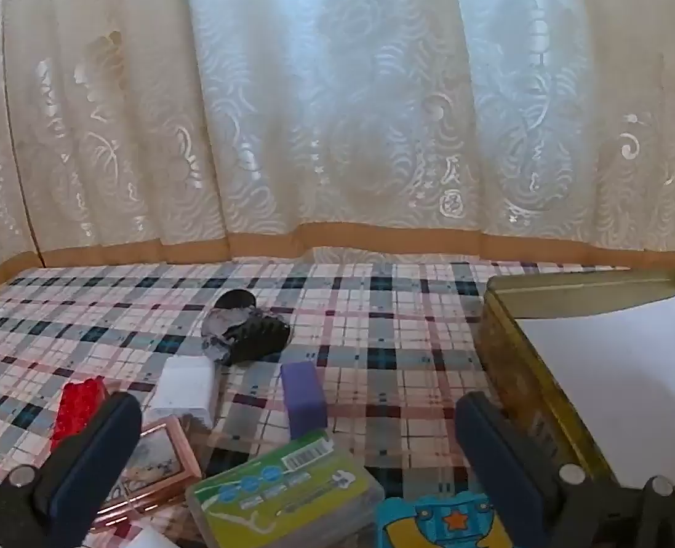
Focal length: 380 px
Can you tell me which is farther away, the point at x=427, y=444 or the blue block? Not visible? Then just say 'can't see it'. The point at x=427, y=444
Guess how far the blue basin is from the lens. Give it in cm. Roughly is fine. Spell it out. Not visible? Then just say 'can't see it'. can't see it
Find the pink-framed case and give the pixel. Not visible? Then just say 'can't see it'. x=159, y=466
